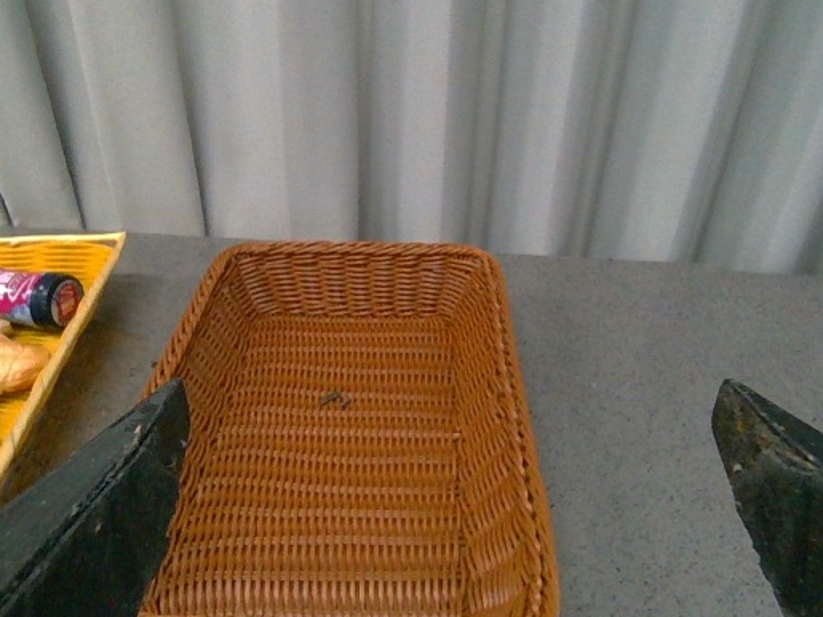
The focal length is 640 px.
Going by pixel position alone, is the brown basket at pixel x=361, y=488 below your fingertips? Yes.
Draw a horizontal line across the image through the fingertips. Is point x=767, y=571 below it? Yes.
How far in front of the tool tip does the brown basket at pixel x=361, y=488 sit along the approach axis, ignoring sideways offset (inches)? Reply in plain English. Along the gripper's pointing direction, the brown basket lies ahead of the fingertips by 7.9 in.
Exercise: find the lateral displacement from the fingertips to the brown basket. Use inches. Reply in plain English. The left/right gap between the gripper fingers and the brown basket measures 0.9 in left.
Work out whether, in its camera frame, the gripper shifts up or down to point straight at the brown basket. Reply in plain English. To point straight at the brown basket, the robot's hand shifts in its camera picture down.
